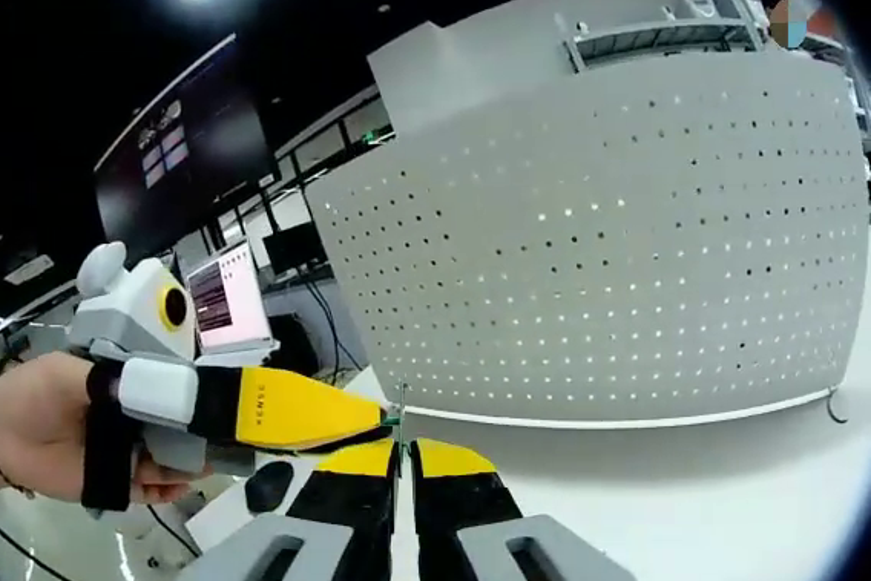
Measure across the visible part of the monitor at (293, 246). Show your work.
Actual span ≈ 36.4 cm
Opposite edges: (288, 228), (300, 266)
Span in the image = √((300 − 288)² + (266 − 228)²) = 40 px
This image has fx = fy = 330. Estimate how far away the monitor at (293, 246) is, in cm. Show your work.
Distance = focal length × actual span / span in the image = 330 × 36.4 / 40 = 300.3 cm
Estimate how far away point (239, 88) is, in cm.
46.9
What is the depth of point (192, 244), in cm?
391.8
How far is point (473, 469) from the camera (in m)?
0.08
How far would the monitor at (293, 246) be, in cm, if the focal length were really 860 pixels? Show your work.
Distance = focal length × actual span / span in the image = 860 × 36.4 / 40 = 782.6 cm
